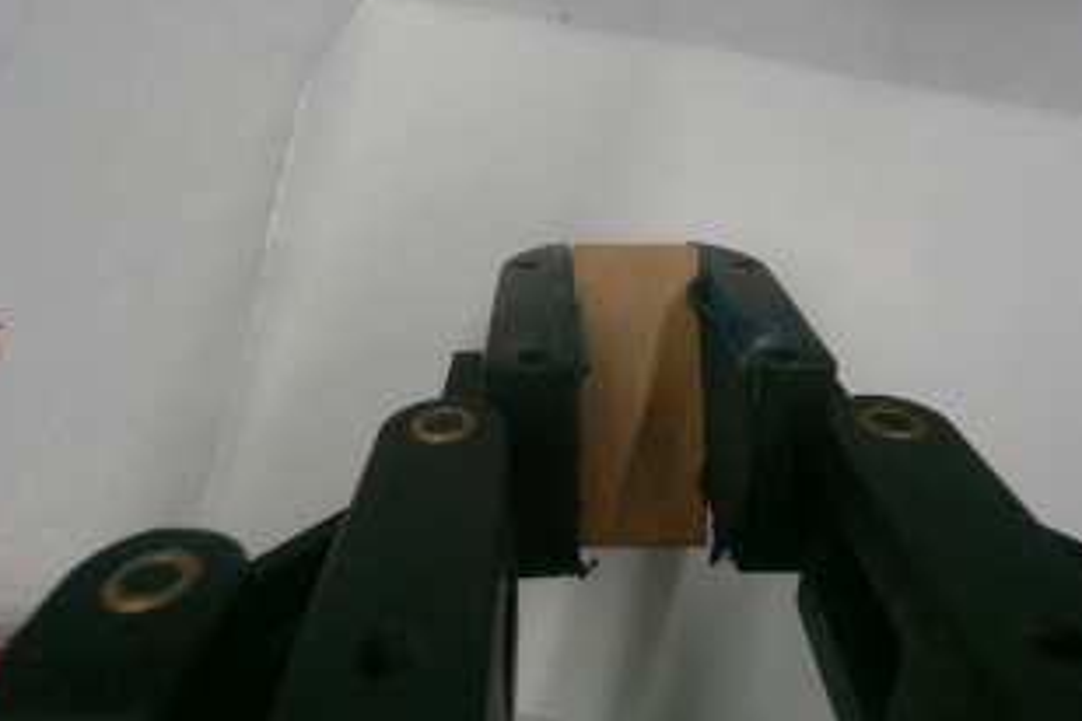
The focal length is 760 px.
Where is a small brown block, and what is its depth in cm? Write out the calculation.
Position in the image: (632, 278)
Edges: (636, 245), (644, 542)
Size in pixels = sqrt((644 - 636)^2 + (542 - 245)^2) = 297 px
Physical size: about 4.0 cm
Distance = focal length * physical size / size in pixels = 760 * 4.0 / 297 = 10.2 cm
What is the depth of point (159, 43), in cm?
13.4
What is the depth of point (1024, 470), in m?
0.112
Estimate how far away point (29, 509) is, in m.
0.115
